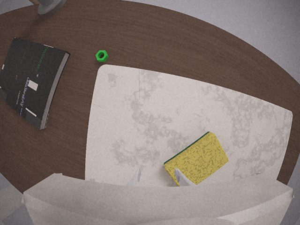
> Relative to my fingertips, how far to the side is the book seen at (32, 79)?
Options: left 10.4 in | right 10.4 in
left 10.4 in
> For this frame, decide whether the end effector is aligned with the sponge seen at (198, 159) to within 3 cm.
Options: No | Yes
No
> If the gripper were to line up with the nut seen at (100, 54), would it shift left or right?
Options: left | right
left
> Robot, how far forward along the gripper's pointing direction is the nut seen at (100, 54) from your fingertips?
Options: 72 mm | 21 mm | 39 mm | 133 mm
72 mm
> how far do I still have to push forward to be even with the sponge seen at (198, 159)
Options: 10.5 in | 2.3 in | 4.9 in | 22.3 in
2.3 in
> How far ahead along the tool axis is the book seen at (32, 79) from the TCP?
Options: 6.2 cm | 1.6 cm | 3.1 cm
6.2 cm
